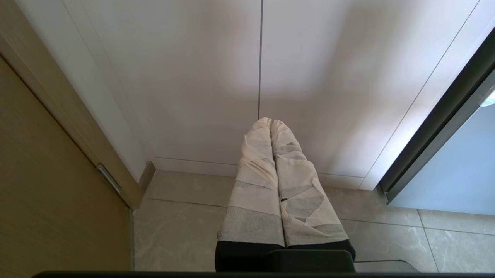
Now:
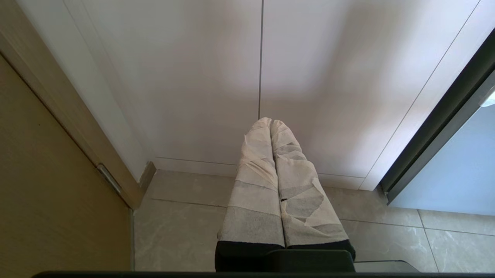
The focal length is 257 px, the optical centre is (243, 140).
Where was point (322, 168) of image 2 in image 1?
[322, 168]
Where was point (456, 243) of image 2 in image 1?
[455, 243]
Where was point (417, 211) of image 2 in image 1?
[417, 210]
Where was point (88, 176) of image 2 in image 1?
[87, 176]
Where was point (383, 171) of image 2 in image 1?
[383, 171]
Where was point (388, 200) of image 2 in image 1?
[388, 199]
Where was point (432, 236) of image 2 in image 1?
[431, 236]
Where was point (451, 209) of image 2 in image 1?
[451, 209]
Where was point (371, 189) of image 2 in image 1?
[371, 189]
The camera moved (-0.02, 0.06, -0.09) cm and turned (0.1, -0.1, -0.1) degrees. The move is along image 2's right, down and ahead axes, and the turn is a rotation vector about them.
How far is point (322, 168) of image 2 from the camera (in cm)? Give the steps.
Match in image 1: (322, 168)
Lens distortion: small
With the camera's turn undone = (322, 168) rotated by (-0.1, 0.1, 0.1) degrees = (322, 169)
Disparity in y = 169 - 168 = 1 px, too small to triangulate
Estimated depth ≈ 104.7 cm
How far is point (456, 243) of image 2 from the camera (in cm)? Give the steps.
Match in image 1: (455, 243)
Lens distortion: small
With the camera's turn undone = (455, 243) rotated by (-0.1, 0.1, 0.1) degrees = (456, 244)
Disparity in y = 244 - 243 = 1 px, too small to triangulate
Estimated depth ≈ 99.3 cm
